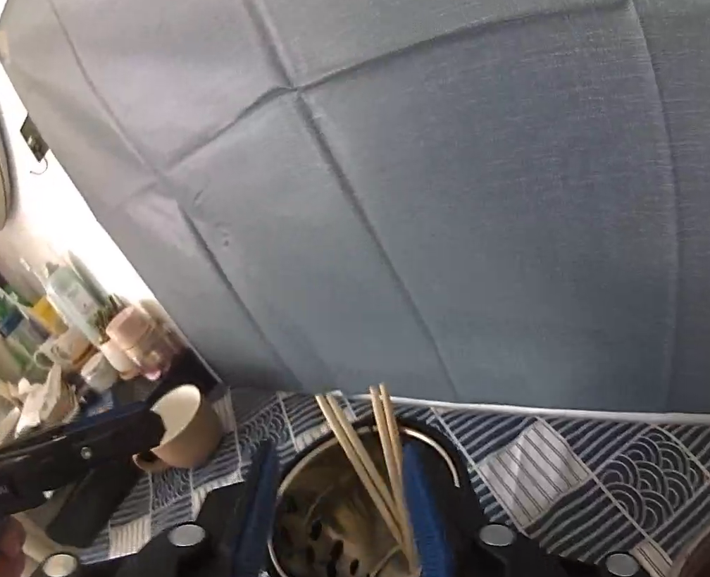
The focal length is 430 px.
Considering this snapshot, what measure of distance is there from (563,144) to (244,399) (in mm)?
495

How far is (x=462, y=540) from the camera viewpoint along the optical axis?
0.074 metres

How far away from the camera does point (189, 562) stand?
0.201 ft

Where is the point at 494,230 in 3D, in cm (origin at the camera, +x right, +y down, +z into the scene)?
(8.7, -3.8, 26.0)

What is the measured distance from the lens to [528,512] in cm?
28.2

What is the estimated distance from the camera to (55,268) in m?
0.588

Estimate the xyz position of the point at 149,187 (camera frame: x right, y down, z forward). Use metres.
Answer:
(-0.202, -0.106, 0.392)

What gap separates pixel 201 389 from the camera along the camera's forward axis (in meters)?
0.602

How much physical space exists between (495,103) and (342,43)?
9.2cm

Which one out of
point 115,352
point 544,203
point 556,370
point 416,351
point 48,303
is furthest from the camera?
point 48,303

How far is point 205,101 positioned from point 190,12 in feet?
0.239

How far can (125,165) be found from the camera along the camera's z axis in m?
0.386

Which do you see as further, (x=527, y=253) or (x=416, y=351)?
(x=416, y=351)

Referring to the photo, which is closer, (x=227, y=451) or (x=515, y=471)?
(x=515, y=471)

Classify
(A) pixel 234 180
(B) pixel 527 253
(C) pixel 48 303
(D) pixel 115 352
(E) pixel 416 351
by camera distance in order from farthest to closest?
(C) pixel 48 303 → (D) pixel 115 352 → (E) pixel 416 351 → (A) pixel 234 180 → (B) pixel 527 253

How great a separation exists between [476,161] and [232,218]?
21.9 cm

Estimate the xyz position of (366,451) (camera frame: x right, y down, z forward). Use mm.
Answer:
(7, 85, 216)

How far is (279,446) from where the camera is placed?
45.9 cm

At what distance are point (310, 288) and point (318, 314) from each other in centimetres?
3.2

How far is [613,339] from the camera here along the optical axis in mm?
264

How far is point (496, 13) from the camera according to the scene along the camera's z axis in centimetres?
17.6

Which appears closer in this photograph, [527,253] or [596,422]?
[527,253]

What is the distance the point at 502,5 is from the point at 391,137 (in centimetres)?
10.6
